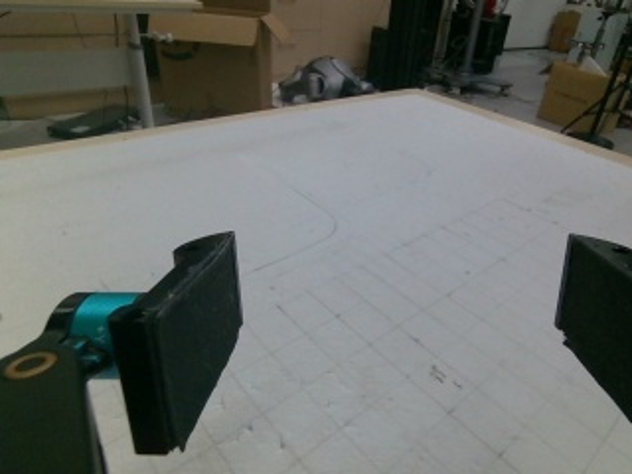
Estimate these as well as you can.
### Given pixel 390,176 and pixel 372,417, return the one closer to the camera.
pixel 372,417

### how much behind pixel 354,427 is pixel 451,60
Measure in inches. Roughly is fine.
131

### Of pixel 360,208 and pixel 123,158, which one is farther from the camera?
pixel 123,158

### Pixel 372,417 and pixel 186,230: distance? Measure in inches. Roughly is fine.
7

### Quick check: how far is pixel 123,158 from pixel 354,427? Measure in inches. Roughly is fine.
12

